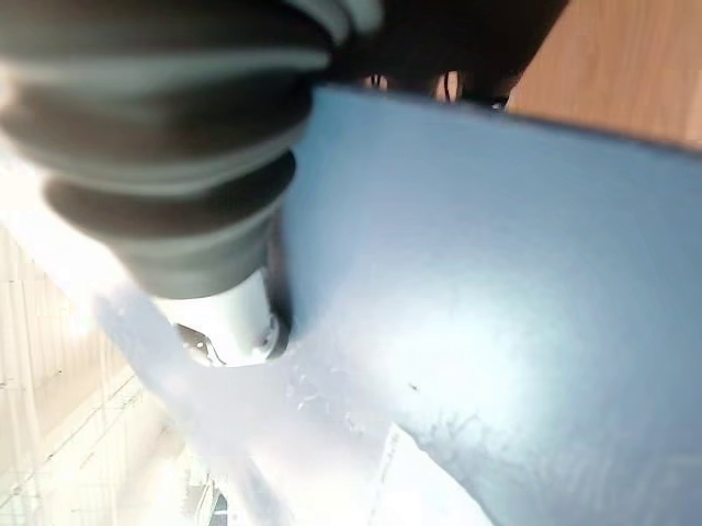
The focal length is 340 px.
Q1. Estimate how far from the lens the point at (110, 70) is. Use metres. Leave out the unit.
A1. 0.041

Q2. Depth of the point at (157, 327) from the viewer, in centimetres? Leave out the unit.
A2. 14.6

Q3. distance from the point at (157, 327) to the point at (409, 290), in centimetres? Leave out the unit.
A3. 11.8

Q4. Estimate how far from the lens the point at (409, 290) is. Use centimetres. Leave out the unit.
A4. 7.0

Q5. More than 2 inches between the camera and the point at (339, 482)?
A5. Yes.

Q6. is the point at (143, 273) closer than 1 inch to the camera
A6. No.

